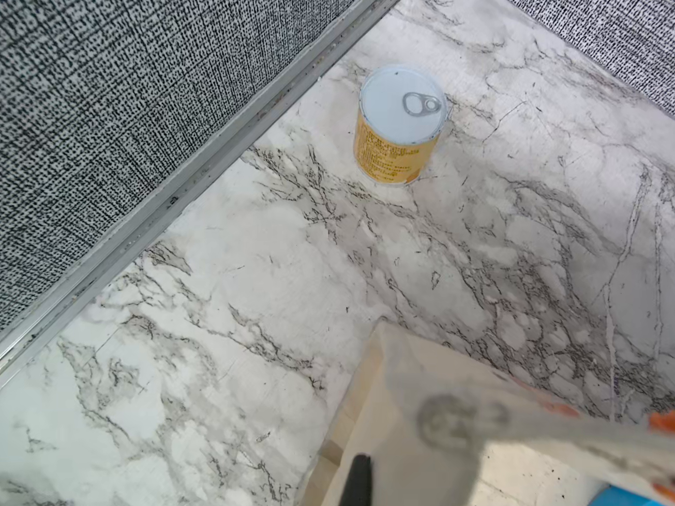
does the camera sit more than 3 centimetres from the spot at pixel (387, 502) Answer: yes
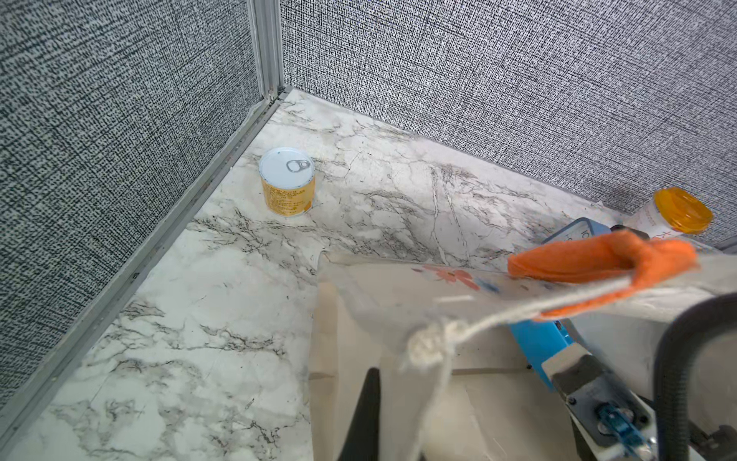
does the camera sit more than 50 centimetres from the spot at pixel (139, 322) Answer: no
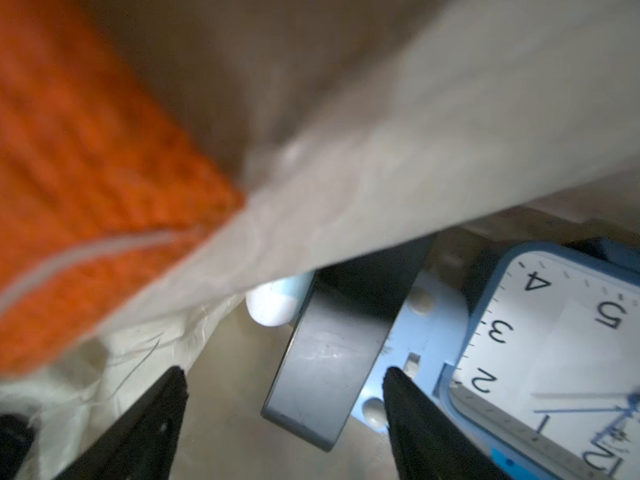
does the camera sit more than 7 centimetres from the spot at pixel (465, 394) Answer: yes
